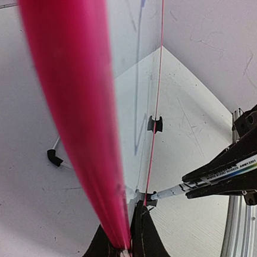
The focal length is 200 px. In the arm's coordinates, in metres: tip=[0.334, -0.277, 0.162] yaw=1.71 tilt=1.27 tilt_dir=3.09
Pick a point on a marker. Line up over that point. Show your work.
Marker: pixel (228, 170)
Spot straight below the gripper: (56, 239)
Error right in the picture ≈ 0.089 m
Error up in the picture ≈ 0.039 m
Picture right, in the arm's axes = (cos(yaw), sin(yaw)) = (cos(1.71), sin(1.71)) = (-0.139, 0.990)
Picture up, in the arm's axes = (-sin(yaw), cos(yaw)) = (-0.990, -0.139)
Move = error right × picture right + error up × picture up = 0.089 × (-0.139, 0.990) + 0.039 × (-0.990, -0.139) = (-0.051, 0.083) m
New position = tip + move = (0.334, -0.277) + (-0.051, 0.083) = (0.283, -0.194) m
Distance to move = √((-0.051)² + 0.083²) = 0.097 m
Already lined up (within 0.02 m)? 0.097 ≥ 0.02, so no
